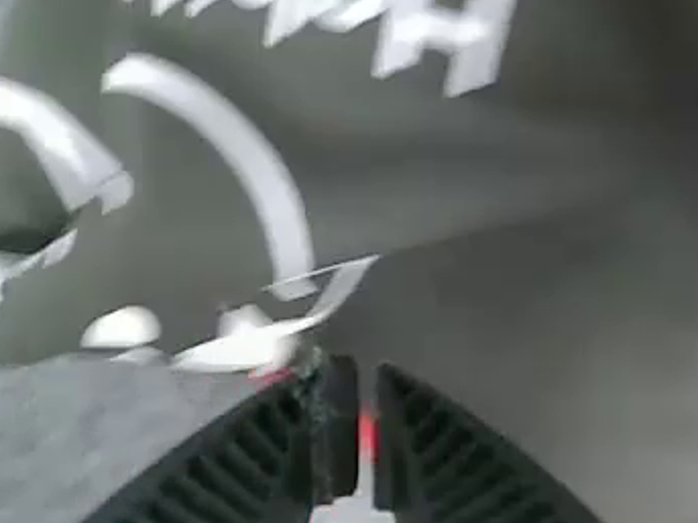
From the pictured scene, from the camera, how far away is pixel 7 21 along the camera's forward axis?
204mm

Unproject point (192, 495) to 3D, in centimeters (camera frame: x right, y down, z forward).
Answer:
(-1.7, 2.5, 10.1)

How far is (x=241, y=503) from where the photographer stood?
0.101 m

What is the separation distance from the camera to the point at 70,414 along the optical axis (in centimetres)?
24.4

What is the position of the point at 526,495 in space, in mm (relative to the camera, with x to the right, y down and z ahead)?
(19, 26, 101)

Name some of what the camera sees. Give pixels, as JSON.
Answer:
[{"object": "dark shirt", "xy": [668, 76]}, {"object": "white curvy drawing", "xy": [247, 151]}]

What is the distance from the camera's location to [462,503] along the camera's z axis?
102mm

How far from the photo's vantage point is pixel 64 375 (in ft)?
0.787

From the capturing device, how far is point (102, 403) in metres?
0.243

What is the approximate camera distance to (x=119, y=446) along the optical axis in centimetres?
24.8

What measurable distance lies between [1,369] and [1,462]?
1.11 inches

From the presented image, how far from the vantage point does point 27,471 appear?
250 mm

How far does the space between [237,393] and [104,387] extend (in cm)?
3.4
